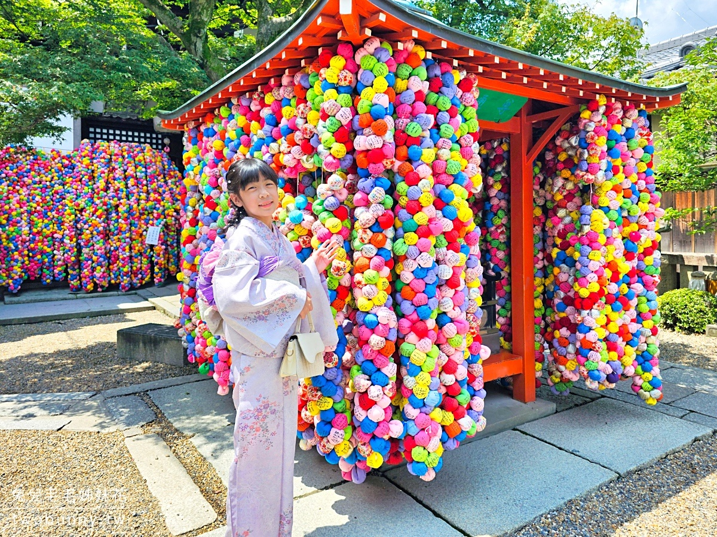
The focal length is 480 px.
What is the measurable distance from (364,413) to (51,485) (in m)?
2.02

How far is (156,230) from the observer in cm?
958

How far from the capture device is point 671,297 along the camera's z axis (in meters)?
7.19

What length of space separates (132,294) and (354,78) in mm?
8672

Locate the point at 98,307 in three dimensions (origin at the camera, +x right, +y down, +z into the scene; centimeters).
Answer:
(-465, 70, 863)

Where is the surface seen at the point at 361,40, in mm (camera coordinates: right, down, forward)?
(17, -1200, 2533)

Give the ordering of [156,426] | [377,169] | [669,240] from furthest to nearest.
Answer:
[669,240], [156,426], [377,169]

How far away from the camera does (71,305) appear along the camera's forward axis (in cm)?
878

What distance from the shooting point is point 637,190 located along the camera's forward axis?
3990mm

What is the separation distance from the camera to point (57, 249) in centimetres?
944

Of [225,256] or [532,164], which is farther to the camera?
[532,164]

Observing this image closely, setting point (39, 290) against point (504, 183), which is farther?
point (39, 290)

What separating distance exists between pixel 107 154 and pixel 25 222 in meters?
1.98

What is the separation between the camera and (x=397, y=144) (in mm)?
2668

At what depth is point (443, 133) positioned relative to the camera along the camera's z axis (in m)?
2.73

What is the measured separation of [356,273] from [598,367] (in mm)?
2354

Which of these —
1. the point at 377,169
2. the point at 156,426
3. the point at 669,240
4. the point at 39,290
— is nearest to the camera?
the point at 377,169

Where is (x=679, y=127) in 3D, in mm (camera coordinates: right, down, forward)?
(4553, -2003, 6840)

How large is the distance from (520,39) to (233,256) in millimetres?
8034

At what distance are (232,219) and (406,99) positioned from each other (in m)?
1.14

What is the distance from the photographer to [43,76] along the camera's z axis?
6.61 metres

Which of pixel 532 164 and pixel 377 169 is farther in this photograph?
pixel 532 164

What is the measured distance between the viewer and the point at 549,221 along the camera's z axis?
4172 millimetres
